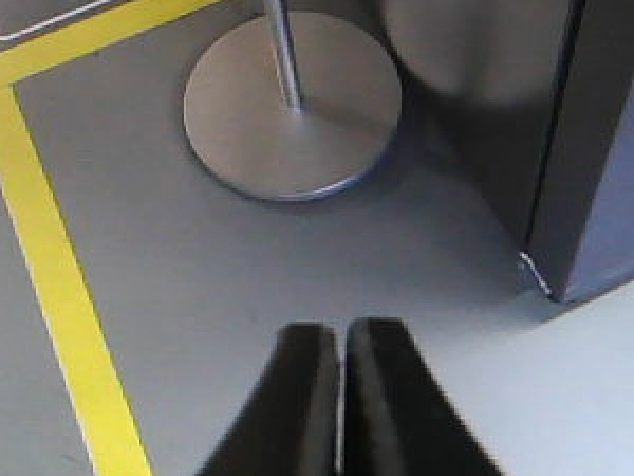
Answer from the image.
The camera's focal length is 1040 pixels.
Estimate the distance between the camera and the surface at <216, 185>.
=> 1.26 metres.
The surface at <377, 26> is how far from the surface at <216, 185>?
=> 0.29 metres.
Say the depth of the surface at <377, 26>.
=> 1.31 metres.
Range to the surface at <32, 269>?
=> 1.24 metres.
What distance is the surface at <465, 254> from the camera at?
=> 1.19 metres.
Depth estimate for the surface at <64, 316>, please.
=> 1.21 metres.
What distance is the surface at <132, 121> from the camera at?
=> 1.31 metres.
